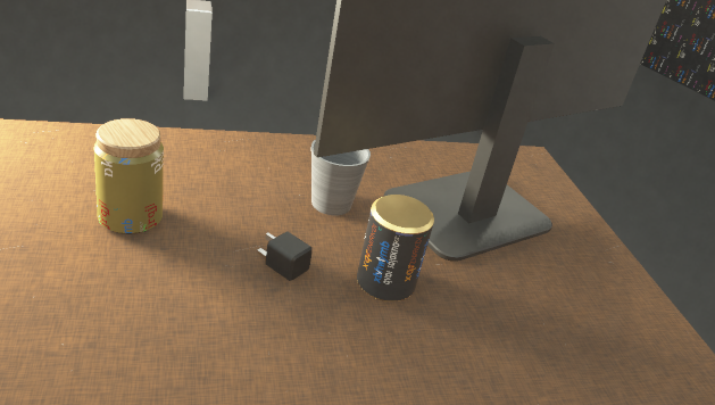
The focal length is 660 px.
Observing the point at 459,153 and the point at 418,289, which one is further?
the point at 459,153

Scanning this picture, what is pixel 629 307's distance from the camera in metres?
0.85

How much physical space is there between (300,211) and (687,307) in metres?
1.59

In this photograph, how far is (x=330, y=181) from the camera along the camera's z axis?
877mm

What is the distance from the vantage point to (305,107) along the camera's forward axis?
2701 mm

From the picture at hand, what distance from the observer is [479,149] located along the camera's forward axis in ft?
2.92

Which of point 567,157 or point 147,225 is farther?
point 567,157

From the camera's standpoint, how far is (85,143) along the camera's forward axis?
0.96 m

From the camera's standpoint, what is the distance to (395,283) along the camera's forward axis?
769mm

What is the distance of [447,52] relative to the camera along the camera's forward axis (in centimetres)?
76.2

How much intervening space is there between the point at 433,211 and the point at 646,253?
1564 mm

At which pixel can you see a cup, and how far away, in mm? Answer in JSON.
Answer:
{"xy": [337, 180], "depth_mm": 874}

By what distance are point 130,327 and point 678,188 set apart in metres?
2.52

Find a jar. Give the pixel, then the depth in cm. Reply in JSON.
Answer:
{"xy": [129, 175], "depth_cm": 76.2}

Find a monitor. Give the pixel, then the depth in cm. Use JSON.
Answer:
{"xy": [484, 36], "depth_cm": 78.0}

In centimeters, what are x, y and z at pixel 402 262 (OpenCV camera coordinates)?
(5.2, 6.8, 75.1)

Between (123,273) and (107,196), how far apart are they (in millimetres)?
94

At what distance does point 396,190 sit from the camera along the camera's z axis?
978 mm

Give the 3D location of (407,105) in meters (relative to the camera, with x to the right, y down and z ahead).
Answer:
(0.059, -0.115, 0.775)

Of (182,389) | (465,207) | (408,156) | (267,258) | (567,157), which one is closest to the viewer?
(182,389)

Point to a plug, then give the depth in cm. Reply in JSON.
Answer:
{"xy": [287, 255], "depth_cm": 77.4}
